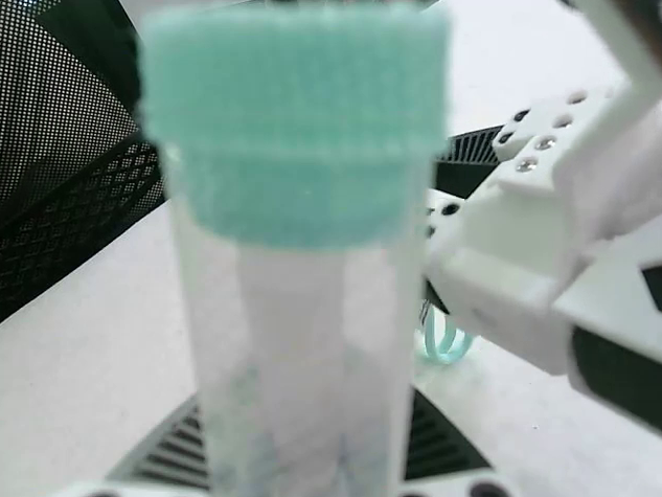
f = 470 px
Prompt: How far off is the spot at pixel [488, 69] from whoever took this picture? (Unit: metres) Digits only.
Response: 0.343

Prompt: What's the camera's distance to the spot at pixel [542, 455]? (Unit: metres) Digits only.
Response: 0.188

Prompt: Between the spot at pixel [592, 178] and the spot at pixel [573, 72], which is nearer the lens?
Response: spot at pixel [592, 178]

Prompt: Give an estimate of the distance between the spot at pixel [592, 178] and the spot at pixel [519, 86]. (Unit: metres) Digits only.
Response: 0.252

Prompt: How far is the spot at pixel [547, 336] from me, looking through this camera? (Unit: metres) Digits only.
Response: 0.108

Prompt: Does the spot at pixel [519, 86] appear deeper in the image than the spot at pixel [55, 479]?
Response: yes

Prompt: Next, the distance between the spot at pixel [573, 72] and the spot at pixel [547, 336]. (Unit: metres) Digits only.
Response: 0.278

